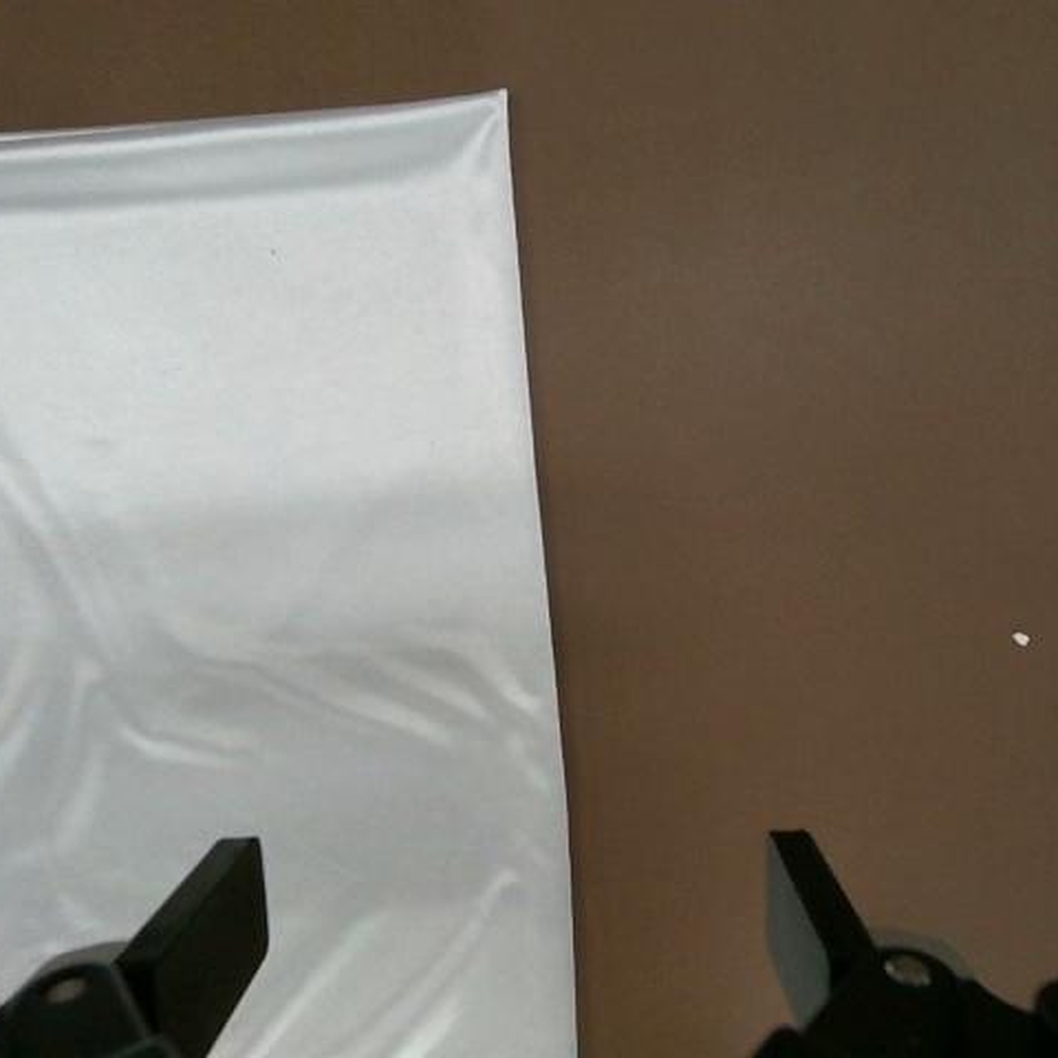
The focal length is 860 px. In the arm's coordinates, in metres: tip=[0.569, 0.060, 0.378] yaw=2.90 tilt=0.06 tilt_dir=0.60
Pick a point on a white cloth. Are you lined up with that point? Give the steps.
White cloth: at (203, 512)
Spot straight below the gripper: (574, 531)
Gap right in the picture: about -0.236 m
Gap up in the picture: about 0.015 m
Picture right, in the arm's axes = (cos(yaw), sin(yaw)) = (cos(2.90), sin(2.90)) = (-0.971, 0.239)
Picture up, in the arm's axes = (-sin(yaw), cos(yaw)) = (-0.239, -0.971)
Move = gap right * picture right + gap up * picture up = -0.236 * (-0.971, 0.239) + 0.015 * (-0.239, -0.971) = (0.226, -0.071) m
New position = tip + move = (0.569, 0.060) + (0.226, -0.071) = (0.795, -0.011) m
Length of the move = sqrt(0.226^2 + (-0.071)^2) = 0.237 m
Lined up (within 0.02 m)? 0.237 >= 0.02, so no
